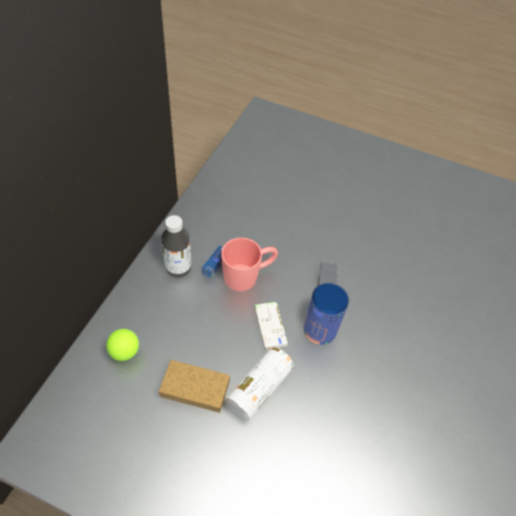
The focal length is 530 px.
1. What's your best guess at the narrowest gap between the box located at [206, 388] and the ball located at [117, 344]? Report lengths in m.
0.063 meters
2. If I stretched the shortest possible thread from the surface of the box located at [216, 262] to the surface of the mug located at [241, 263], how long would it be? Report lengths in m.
0.014 meters
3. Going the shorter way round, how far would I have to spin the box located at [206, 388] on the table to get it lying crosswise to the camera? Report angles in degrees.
14 deg
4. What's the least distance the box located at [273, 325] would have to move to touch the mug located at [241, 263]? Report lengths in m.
0.045 meters
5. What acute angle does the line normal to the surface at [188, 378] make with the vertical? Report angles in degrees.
0 deg
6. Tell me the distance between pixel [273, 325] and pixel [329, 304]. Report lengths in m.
0.140 meters
